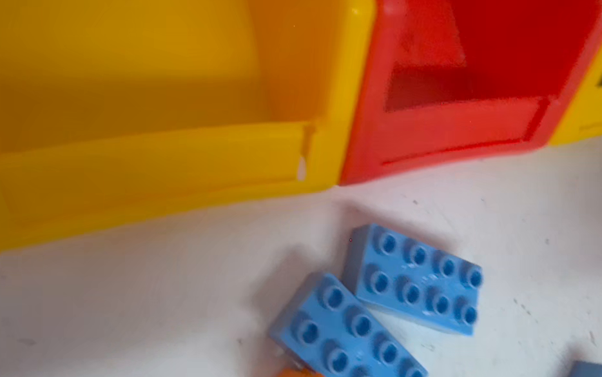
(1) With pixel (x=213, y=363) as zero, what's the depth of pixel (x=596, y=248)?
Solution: approx. 90 millimeters
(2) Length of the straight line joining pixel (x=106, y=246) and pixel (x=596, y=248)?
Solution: approx. 276 millimeters
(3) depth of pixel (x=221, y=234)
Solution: approx. 180 millimeters
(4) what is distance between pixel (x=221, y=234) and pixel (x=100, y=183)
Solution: approx. 57 millimeters
